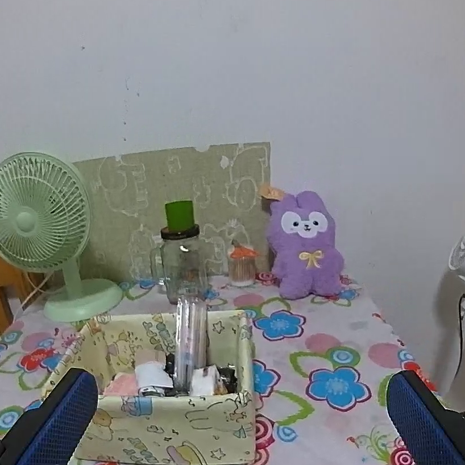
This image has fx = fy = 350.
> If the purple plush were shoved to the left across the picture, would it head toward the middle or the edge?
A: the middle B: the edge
A
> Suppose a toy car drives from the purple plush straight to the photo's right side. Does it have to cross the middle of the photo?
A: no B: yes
A
